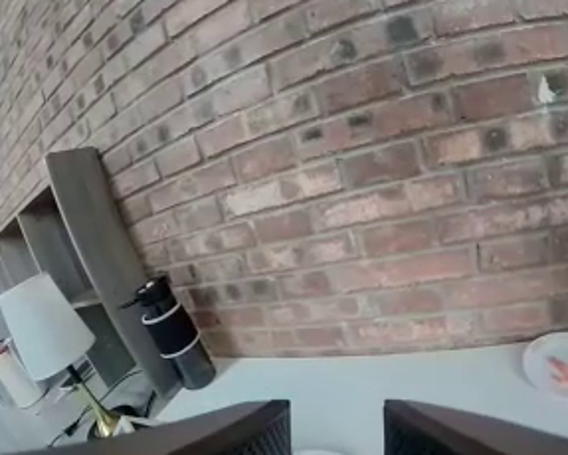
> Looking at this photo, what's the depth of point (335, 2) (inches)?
14.9 in
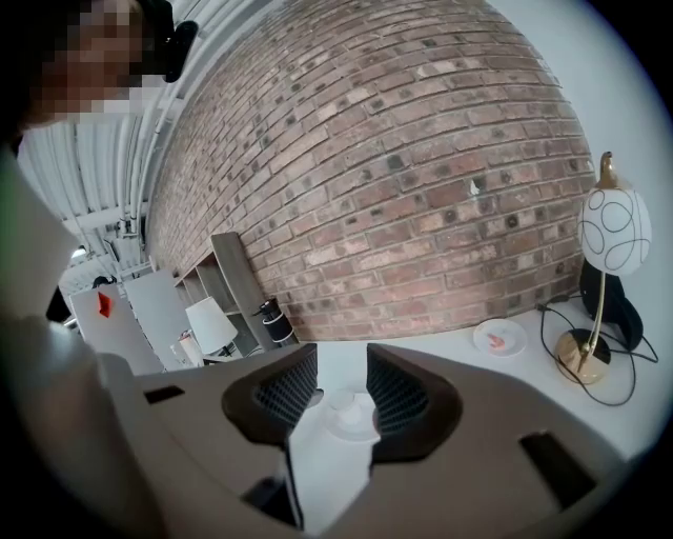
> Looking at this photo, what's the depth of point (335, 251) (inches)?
19.5 in
